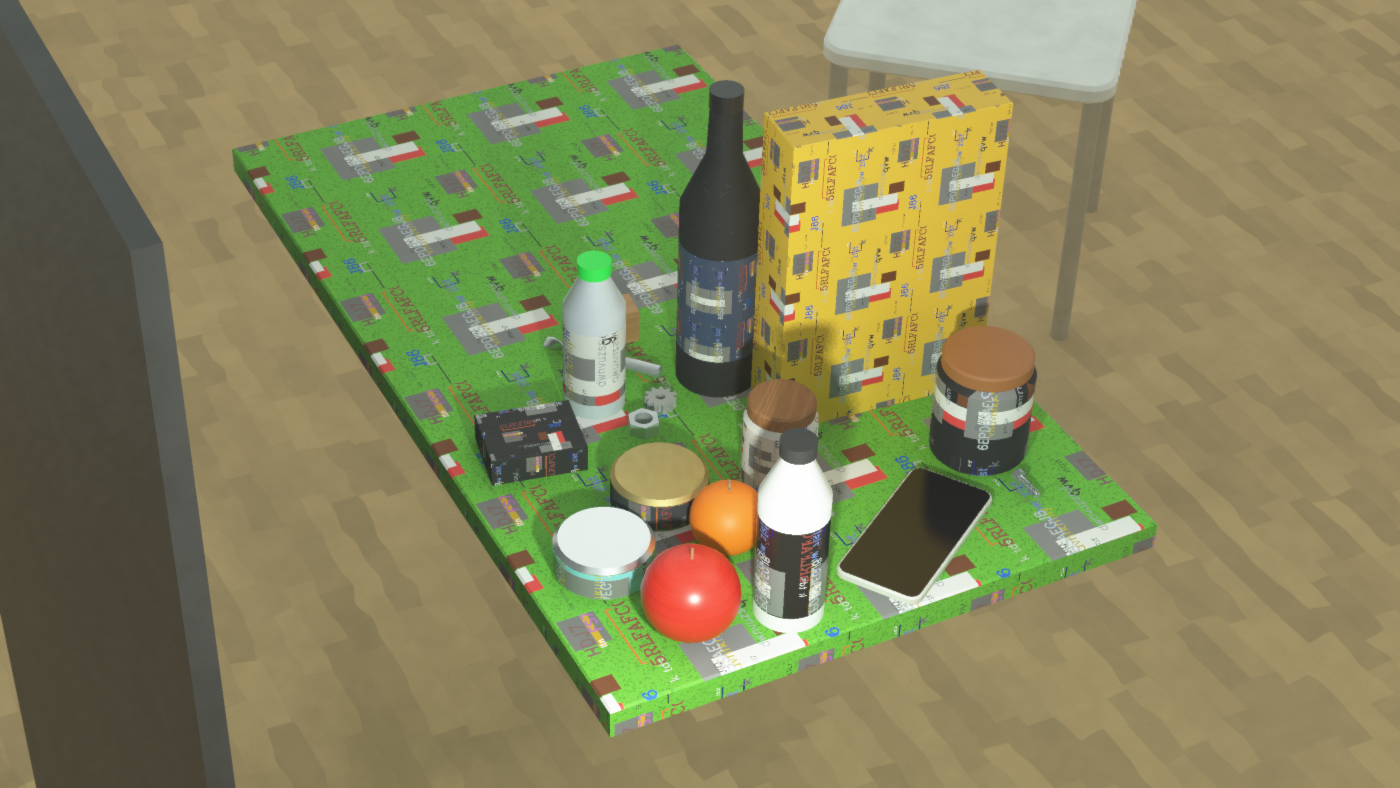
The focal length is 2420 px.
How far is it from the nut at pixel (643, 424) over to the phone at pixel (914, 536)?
0.27 m
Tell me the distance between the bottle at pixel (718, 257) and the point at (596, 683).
0.41 m
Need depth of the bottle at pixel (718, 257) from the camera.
2.11 m
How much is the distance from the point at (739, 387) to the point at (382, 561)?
1.27 m
